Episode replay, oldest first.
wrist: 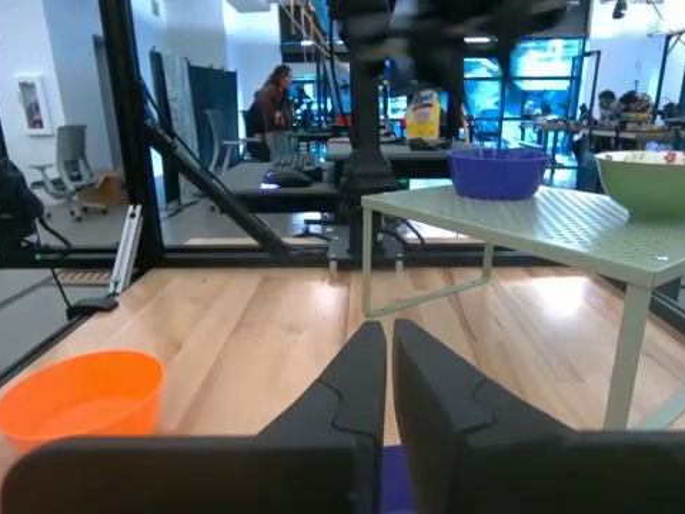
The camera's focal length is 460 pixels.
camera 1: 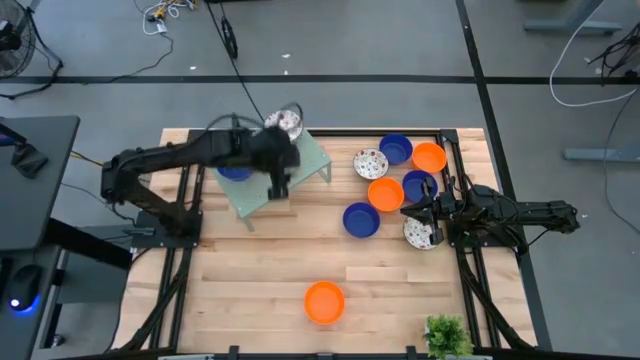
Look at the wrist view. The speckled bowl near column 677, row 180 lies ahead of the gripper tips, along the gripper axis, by 272 mm.
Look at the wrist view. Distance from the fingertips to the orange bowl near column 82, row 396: 391 mm.
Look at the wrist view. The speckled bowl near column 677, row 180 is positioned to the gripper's right.
